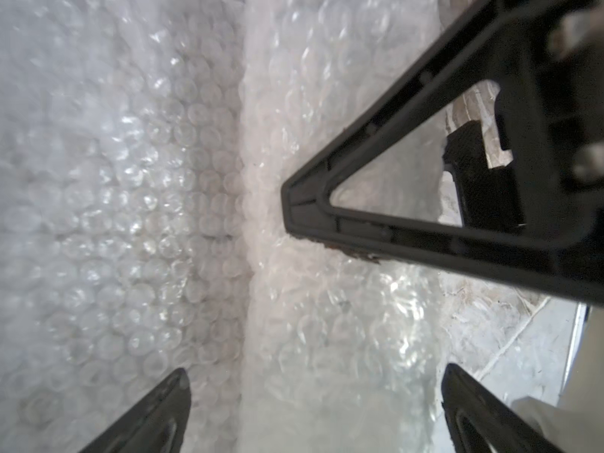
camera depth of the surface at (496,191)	100 millimetres
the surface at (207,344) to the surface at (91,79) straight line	121 millimetres
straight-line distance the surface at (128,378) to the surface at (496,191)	176 millimetres
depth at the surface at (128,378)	115 millimetres
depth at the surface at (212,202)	126 millimetres
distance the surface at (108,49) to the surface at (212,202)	73 millimetres
